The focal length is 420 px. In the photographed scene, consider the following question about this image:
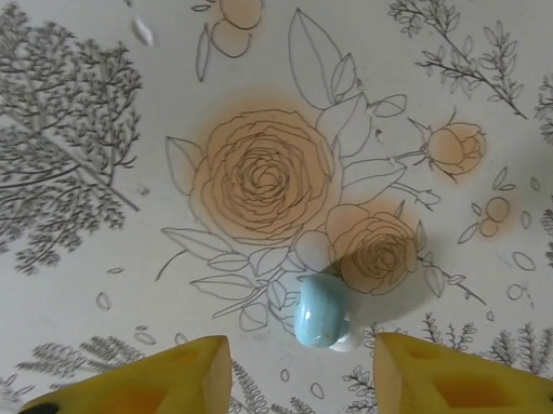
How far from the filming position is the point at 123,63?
103 millimetres

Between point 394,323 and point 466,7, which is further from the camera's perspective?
point 394,323

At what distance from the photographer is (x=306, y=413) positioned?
140 millimetres

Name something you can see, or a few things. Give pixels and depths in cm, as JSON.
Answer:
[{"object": "single teal earbud", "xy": [319, 310], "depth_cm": 11.6}]

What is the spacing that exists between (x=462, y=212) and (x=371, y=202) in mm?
31

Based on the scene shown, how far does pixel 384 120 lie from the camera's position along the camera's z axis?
11.7 cm

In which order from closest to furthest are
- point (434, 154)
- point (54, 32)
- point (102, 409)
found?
point (102, 409) → point (54, 32) → point (434, 154)

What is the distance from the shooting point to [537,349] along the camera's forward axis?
150 mm

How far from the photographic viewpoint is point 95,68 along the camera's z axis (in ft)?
0.33

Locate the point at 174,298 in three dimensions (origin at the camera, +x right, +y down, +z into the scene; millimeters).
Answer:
(-29, 26, 122)

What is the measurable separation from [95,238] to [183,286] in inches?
1.05

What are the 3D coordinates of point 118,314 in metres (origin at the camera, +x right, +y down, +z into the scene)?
(-0.044, 0.030, 0.120)

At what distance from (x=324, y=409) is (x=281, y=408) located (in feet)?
0.05

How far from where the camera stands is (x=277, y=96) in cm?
11.0

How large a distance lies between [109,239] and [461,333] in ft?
0.38

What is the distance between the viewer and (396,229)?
0.417ft

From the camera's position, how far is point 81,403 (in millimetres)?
67

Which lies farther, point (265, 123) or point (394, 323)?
point (394, 323)
